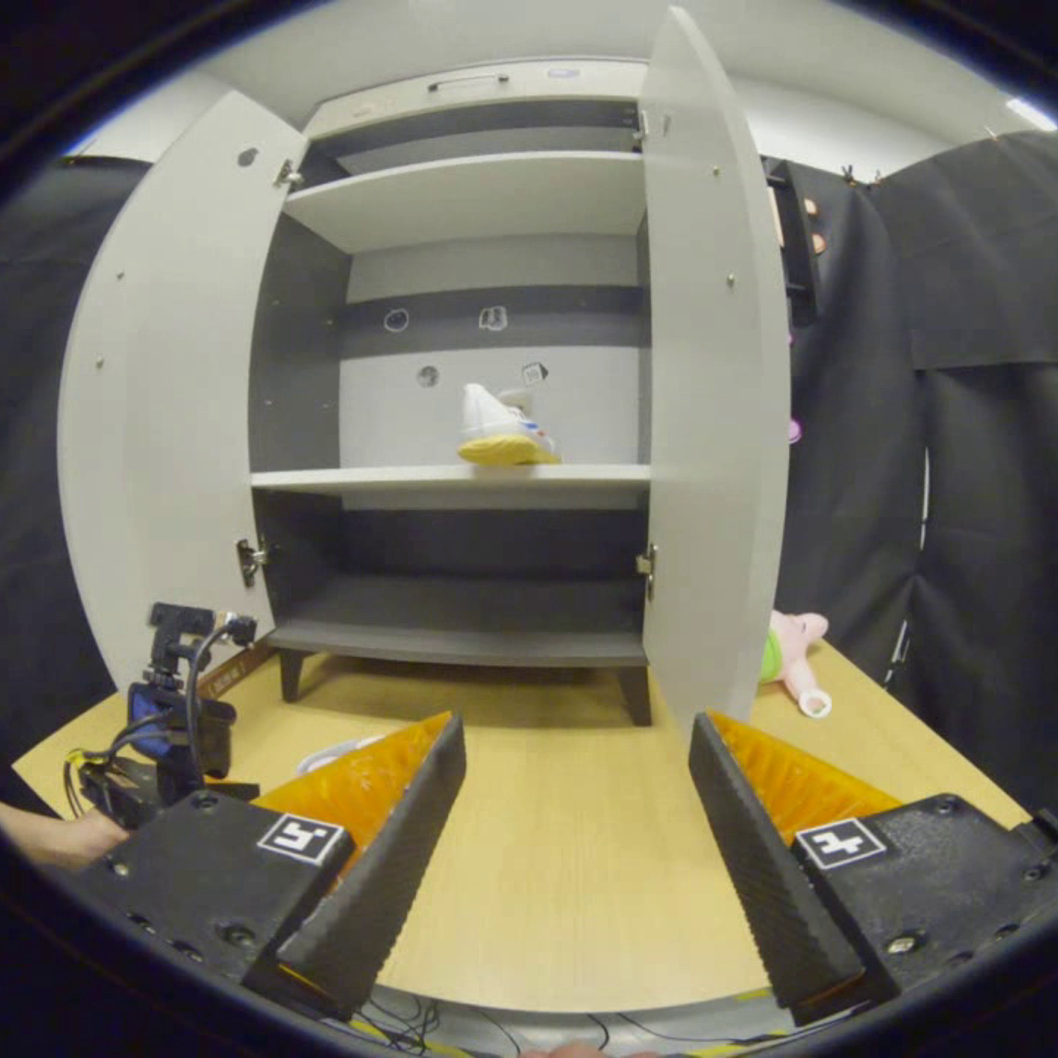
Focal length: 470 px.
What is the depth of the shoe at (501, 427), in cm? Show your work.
Real size: about 7.3 cm
Edge pixels: (462, 423), (542, 432)
Size in the image = sqrt((542 - 462)^2 + (432 - 423)^2) = 81 px
Distance from the camera = focal length * real size / size in the image = 470 * 7.3 / 81 = 42.4 cm
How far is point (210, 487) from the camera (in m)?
0.381
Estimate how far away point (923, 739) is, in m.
0.456
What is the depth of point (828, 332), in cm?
85.9
